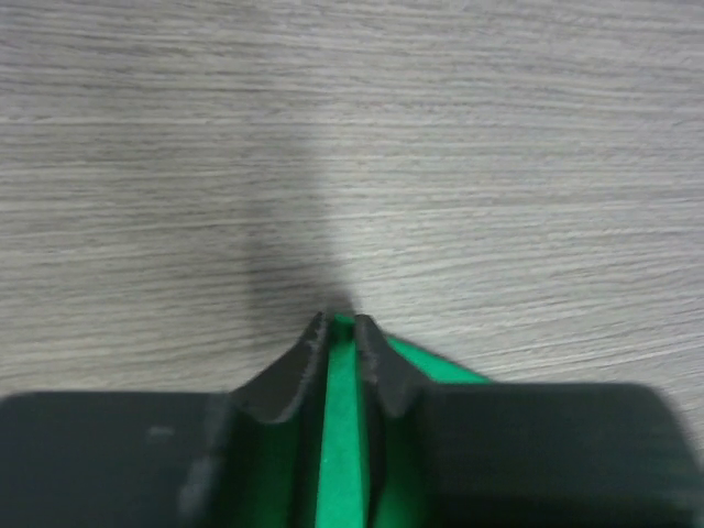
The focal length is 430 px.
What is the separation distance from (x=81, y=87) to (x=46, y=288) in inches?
2.28

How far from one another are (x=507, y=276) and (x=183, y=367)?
0.407ft

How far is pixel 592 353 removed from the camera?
0.634 ft

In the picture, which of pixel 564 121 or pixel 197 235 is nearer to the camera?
pixel 197 235

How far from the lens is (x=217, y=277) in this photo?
0.453ft

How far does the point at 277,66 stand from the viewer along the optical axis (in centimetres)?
12.9

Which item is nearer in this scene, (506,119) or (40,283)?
(40,283)

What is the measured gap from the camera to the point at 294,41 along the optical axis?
0.128 m

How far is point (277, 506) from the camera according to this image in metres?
0.051

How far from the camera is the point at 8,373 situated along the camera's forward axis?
5.00 inches

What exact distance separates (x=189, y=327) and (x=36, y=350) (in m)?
0.044

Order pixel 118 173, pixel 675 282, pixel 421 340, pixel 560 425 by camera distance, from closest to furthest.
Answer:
pixel 560 425
pixel 118 173
pixel 421 340
pixel 675 282

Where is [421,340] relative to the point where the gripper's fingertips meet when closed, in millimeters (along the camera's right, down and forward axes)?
(30, 10, 17)

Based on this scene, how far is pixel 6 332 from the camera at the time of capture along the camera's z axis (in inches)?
4.90

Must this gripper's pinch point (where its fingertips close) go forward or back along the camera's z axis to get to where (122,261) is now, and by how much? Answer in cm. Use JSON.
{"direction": "back", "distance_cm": 2.0}

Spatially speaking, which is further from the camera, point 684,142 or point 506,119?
point 684,142

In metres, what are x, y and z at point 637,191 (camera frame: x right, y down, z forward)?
(0.119, -0.031, 0.179)

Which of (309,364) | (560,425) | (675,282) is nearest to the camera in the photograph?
(560,425)

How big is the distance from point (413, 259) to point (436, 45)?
7.2 cm

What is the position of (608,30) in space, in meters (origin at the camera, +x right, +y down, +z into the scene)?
(0.095, -0.087, 0.158)

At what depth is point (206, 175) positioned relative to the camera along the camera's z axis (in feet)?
0.427

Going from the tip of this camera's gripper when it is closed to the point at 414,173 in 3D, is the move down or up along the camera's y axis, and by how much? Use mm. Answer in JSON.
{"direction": "up", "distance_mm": 50}

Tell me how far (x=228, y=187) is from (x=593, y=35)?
0.142m

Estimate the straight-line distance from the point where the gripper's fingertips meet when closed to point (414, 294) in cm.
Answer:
2.9

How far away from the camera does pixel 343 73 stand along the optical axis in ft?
0.441

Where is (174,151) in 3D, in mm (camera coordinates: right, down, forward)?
(-52, -34, 126)
